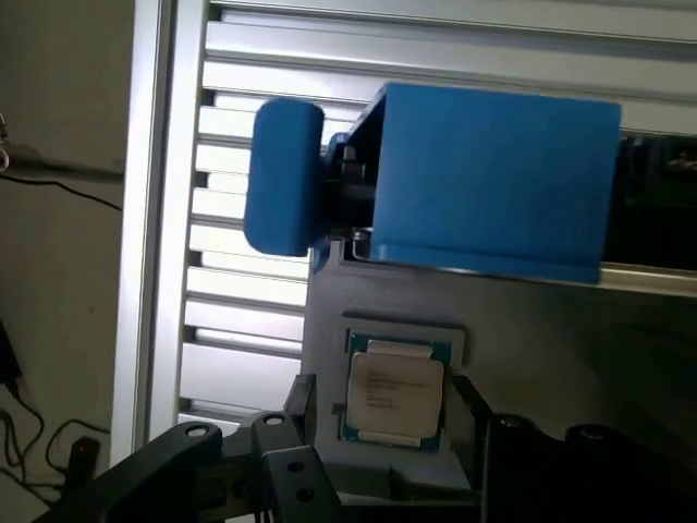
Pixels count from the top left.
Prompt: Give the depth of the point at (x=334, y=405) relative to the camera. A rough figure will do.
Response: 21 centimeters

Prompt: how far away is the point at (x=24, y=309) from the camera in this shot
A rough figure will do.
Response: 115 centimeters

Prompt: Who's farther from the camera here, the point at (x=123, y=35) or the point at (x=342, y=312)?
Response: the point at (x=123, y=35)

